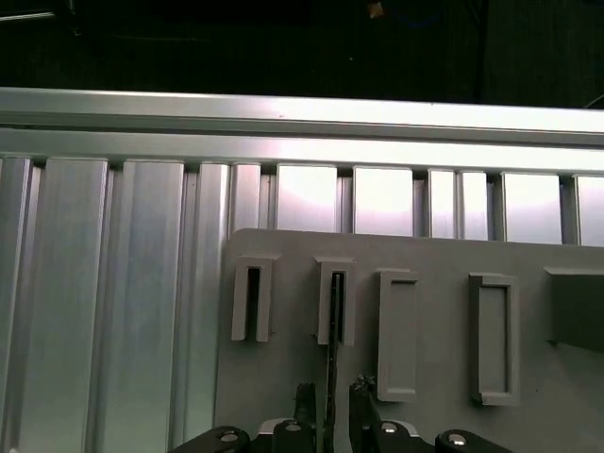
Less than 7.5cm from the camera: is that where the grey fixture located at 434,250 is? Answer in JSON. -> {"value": false}
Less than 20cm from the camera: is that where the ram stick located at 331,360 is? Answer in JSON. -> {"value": true}
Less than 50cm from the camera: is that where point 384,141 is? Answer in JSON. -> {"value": true}
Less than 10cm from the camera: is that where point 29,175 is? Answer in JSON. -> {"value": false}
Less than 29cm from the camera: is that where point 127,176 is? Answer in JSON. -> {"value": true}
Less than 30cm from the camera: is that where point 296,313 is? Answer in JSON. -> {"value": true}
